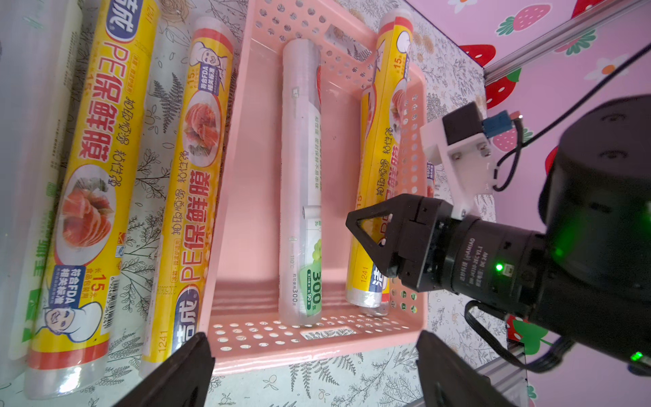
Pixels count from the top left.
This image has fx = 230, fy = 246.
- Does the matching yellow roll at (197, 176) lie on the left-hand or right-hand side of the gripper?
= left
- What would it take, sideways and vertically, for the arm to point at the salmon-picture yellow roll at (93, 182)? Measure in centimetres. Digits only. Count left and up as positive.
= [16.5, 3.0]
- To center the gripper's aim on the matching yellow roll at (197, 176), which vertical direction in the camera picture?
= up
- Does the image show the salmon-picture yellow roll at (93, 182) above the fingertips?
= yes
